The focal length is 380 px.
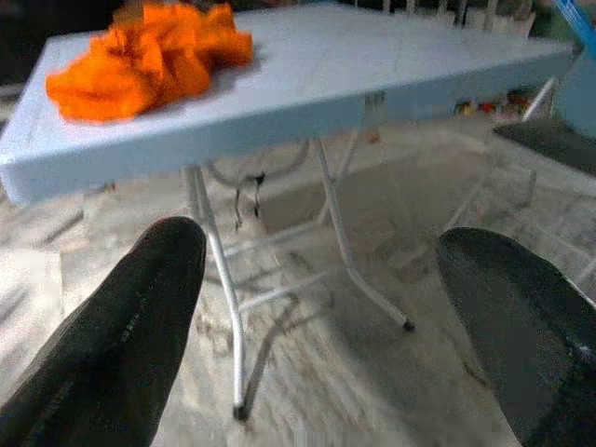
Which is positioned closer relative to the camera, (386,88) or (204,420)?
(386,88)

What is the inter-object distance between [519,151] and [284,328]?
81.8cm

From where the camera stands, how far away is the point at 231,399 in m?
0.913

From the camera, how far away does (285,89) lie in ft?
1.469

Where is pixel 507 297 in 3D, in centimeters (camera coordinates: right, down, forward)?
(4.0, 1.5, 7.4)

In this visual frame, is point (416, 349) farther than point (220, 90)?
Yes

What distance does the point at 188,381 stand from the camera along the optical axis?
0.957m

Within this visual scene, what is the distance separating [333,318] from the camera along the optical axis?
109.1 centimetres

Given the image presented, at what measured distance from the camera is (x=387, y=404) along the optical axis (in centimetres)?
88.4

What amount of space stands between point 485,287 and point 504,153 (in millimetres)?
1168

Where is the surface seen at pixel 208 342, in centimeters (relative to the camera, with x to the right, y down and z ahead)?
(-25.8, 33.3, 105.1)

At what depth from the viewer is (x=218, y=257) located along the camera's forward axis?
3.007 ft

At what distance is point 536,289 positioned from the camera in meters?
0.069

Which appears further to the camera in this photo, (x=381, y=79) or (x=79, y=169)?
(x=381, y=79)

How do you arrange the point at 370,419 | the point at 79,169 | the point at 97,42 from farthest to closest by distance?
the point at 370,419 → the point at 97,42 → the point at 79,169

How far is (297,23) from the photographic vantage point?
0.881 metres

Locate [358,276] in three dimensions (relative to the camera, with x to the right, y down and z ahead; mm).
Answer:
(160, 150, 1060)

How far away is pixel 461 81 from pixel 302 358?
76.9 centimetres

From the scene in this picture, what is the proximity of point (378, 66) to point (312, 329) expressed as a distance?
75.5 cm

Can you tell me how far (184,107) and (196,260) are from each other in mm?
353

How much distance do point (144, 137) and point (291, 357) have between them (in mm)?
793

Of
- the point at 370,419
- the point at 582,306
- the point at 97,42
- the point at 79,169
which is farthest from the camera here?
the point at 370,419

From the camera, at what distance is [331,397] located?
90.6 cm
